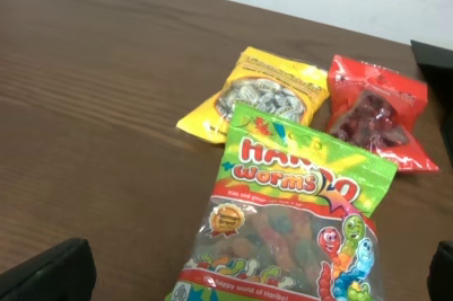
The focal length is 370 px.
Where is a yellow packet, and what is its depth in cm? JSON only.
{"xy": [275, 83], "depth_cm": 37.1}
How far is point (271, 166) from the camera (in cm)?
29.6
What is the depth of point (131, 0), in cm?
53.9
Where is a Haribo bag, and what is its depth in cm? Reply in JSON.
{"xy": [280, 275], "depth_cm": 23.2}
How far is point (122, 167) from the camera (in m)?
0.301
